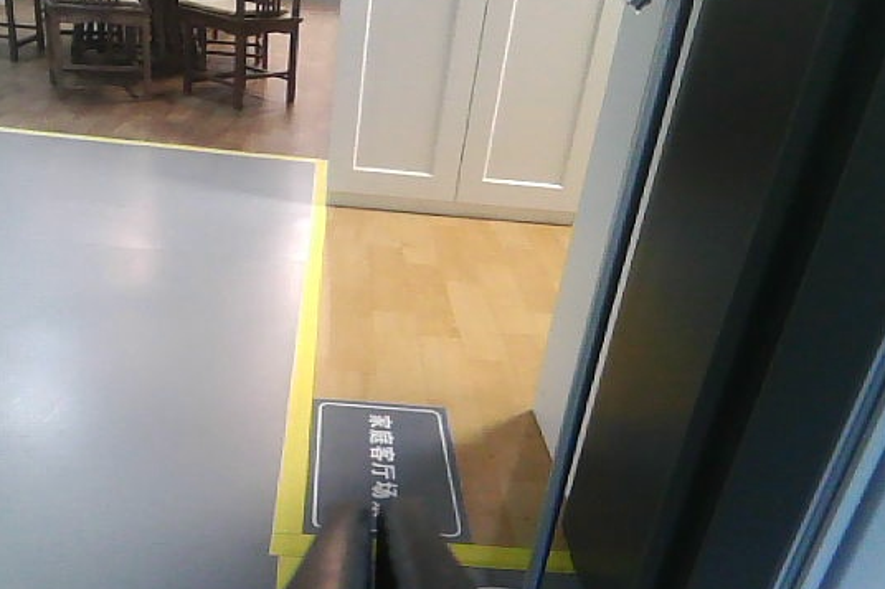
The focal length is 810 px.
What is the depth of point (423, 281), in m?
2.484
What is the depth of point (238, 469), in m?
1.616
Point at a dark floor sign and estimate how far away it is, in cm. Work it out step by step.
Pixel: (380, 454)
Edges: (311, 465), (457, 474)
Span in pixels = √((457 − 311)² + (474 − 465)²) = 146 px
Physical span ≈ 29.9 cm
Distance = focal length × physical span ÷ span in pixels = 810 × 29.9 ÷ 146 = 165.9 cm
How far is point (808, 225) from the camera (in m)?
0.354
